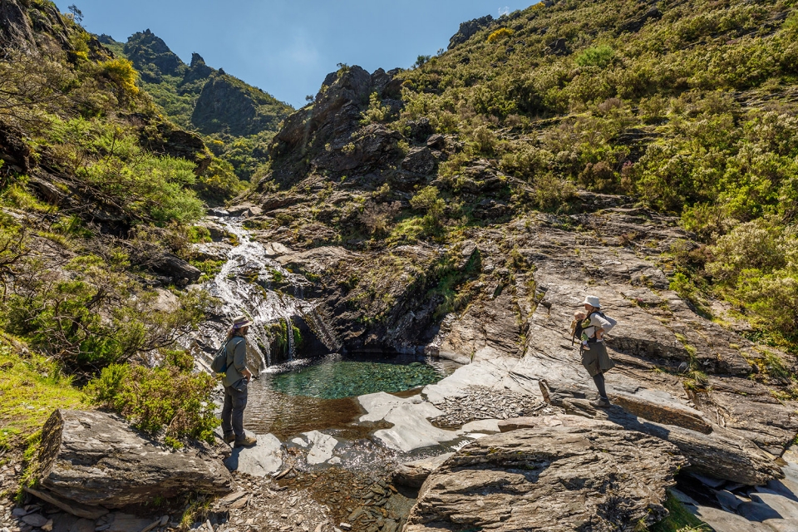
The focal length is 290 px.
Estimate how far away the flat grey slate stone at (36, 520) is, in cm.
292.6
